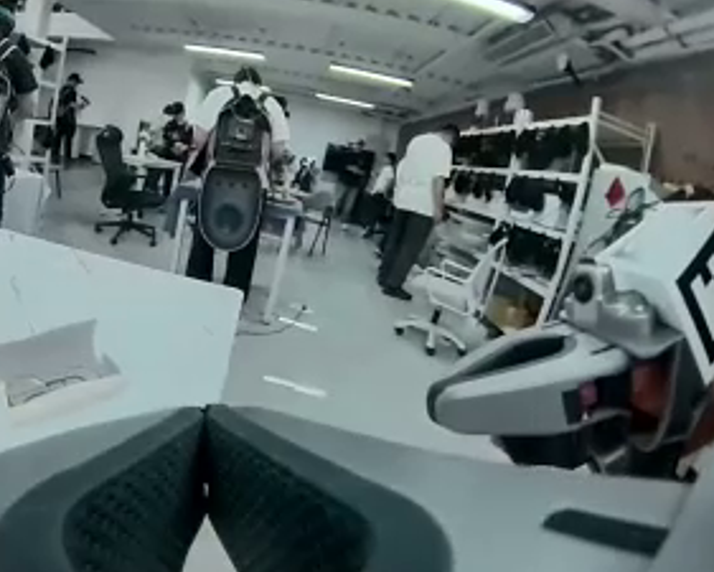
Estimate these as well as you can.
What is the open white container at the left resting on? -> It is resting on a white table.
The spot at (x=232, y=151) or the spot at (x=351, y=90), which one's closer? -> the spot at (x=232, y=151)
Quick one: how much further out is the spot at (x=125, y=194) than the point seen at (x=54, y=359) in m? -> 2.71 meters
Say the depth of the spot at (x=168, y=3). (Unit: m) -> 3.53 meters
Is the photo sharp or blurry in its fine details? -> The photo is rather blurry, with fine details smeared.
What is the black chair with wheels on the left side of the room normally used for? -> Sitting at a desk
